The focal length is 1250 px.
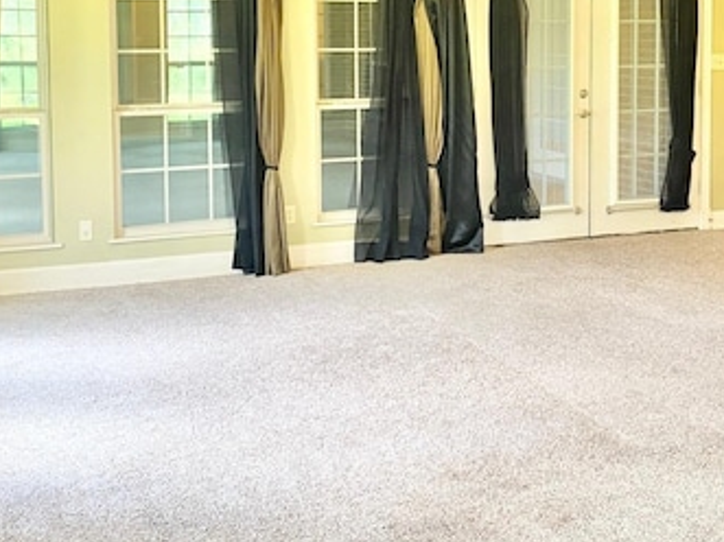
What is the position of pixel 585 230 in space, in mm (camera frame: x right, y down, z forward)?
(1598, -290, 8913)

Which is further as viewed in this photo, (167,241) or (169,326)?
(167,241)

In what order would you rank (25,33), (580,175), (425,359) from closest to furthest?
(425,359), (25,33), (580,175)

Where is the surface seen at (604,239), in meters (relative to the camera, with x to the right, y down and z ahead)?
(1.73, -0.23, 8.84)

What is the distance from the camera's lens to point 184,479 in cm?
417

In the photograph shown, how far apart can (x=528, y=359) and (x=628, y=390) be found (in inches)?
25.5

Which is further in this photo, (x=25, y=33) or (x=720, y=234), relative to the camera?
(x=720, y=234)

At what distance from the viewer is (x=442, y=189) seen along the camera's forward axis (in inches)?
326

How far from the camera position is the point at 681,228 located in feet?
30.2

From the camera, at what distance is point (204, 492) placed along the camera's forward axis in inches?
159

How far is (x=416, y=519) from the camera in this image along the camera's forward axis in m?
3.78

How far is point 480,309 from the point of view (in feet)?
21.9

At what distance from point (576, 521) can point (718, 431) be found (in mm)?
1039

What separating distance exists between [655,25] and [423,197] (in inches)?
87.7

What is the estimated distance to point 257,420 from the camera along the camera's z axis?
189 inches

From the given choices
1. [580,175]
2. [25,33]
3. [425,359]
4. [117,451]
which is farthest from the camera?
[580,175]

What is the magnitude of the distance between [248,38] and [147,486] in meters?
4.06

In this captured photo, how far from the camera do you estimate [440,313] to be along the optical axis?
659 centimetres

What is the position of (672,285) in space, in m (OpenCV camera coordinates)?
(1.80, 0.08, 7.20)

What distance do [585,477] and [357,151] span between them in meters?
4.39

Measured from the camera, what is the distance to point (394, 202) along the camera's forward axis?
8114 millimetres

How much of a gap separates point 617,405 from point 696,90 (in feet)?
15.6

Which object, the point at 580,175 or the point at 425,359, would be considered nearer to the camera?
the point at 425,359
